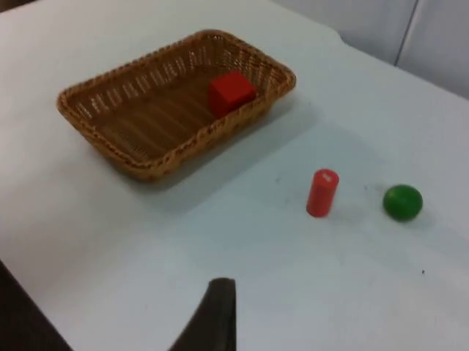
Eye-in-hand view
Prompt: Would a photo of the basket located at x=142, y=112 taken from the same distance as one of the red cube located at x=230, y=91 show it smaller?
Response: no

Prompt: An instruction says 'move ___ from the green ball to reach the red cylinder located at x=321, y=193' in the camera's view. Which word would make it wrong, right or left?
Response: right

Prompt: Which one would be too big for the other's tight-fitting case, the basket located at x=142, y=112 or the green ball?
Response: the basket

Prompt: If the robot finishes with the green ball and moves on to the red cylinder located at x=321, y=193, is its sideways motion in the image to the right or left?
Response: left

